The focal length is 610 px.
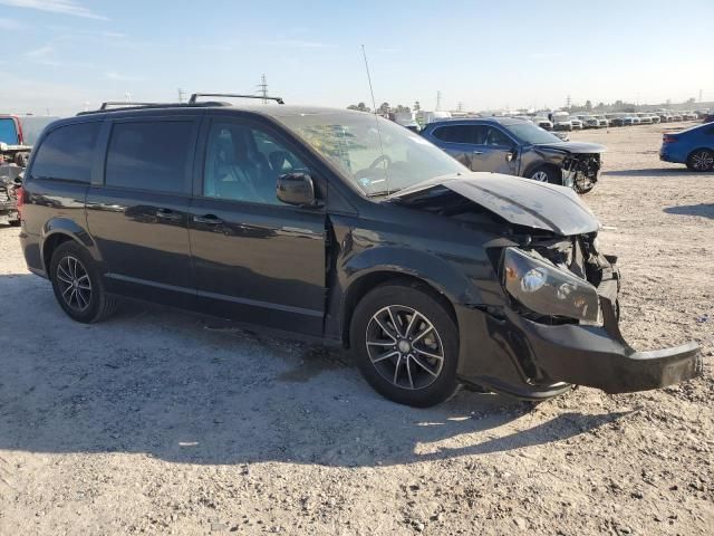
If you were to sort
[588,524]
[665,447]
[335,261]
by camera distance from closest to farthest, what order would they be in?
[588,524] < [665,447] < [335,261]

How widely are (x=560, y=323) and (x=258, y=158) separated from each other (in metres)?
2.36

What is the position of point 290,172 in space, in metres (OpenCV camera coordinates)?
(-0.45, -0.64, 4.16)

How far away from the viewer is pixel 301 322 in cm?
426

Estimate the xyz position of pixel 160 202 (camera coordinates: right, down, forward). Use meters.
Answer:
(-1.55, -0.51, 4.84)

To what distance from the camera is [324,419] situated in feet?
12.5

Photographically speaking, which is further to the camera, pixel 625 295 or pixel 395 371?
pixel 625 295

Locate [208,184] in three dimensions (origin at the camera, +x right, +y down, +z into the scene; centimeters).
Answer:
(-112, -62, 461)

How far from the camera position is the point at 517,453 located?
3383 mm

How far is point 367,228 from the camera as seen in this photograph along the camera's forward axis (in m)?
3.88

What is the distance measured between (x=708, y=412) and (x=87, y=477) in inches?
142

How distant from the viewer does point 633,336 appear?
4.90 m

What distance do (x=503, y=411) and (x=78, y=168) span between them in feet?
13.9

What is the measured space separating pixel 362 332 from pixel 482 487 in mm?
1267

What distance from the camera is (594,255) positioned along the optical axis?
162 inches

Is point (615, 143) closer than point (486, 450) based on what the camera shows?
No

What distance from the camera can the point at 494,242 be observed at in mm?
3484

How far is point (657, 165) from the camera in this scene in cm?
2067

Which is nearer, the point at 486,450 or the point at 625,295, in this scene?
the point at 486,450

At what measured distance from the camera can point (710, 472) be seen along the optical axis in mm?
3133

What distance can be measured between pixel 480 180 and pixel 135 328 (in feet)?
11.1

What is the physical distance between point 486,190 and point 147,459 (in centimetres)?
258

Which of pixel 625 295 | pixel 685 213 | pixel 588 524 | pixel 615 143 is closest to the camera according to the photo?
pixel 588 524
